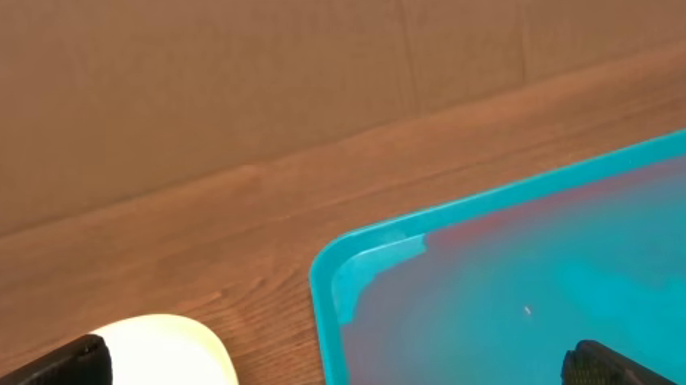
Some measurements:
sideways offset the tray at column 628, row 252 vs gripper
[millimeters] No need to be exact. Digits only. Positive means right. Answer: 199
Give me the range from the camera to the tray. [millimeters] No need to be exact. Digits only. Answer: 320
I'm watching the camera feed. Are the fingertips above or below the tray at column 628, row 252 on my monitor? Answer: below
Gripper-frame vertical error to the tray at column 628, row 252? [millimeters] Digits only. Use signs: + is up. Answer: -104
